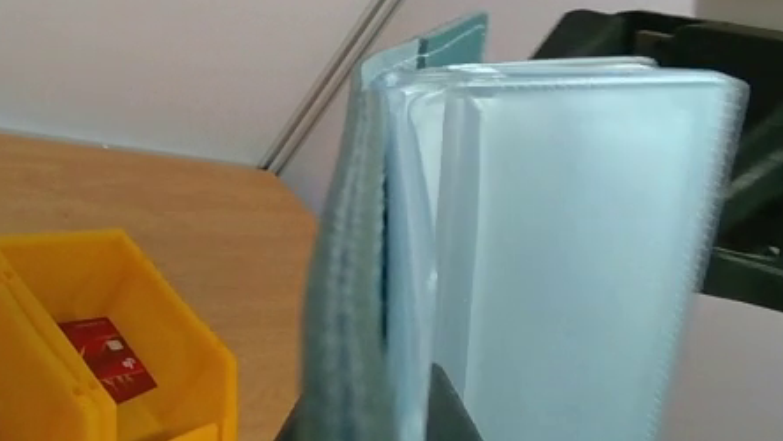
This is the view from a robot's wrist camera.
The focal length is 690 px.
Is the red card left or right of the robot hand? left
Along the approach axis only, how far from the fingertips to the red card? 0.301 m
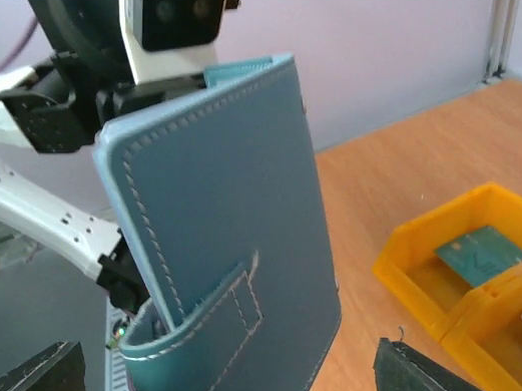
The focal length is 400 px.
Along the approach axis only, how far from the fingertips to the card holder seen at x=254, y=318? 0.031 m
